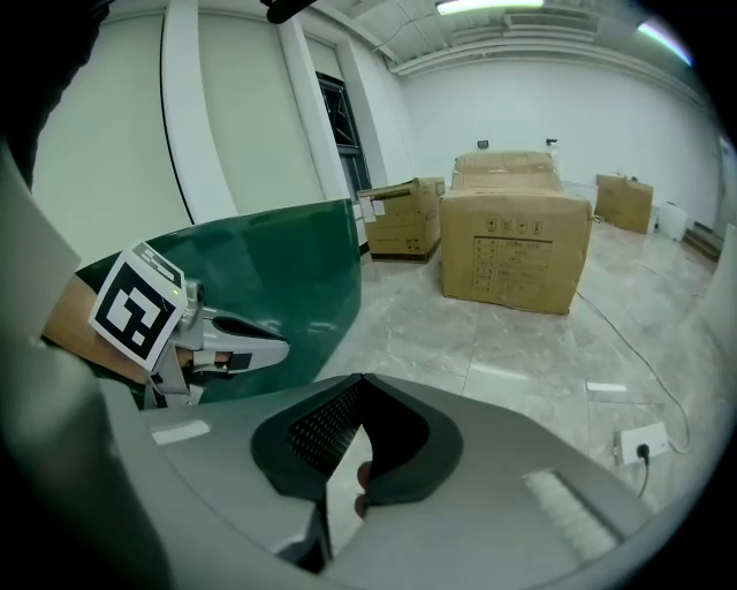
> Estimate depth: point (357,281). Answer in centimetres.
Roughly 74.8 centimetres from the viewpoint.
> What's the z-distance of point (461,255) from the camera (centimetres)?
Point (461,255) sits about 62.4 centimetres away.
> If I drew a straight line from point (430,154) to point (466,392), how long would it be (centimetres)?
The distance is about 314.0 centimetres.
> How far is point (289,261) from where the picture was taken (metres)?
0.396 metres from the camera.
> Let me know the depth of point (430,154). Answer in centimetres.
I'd estimate 225.0 centimetres.
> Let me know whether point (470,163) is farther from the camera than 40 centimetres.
yes
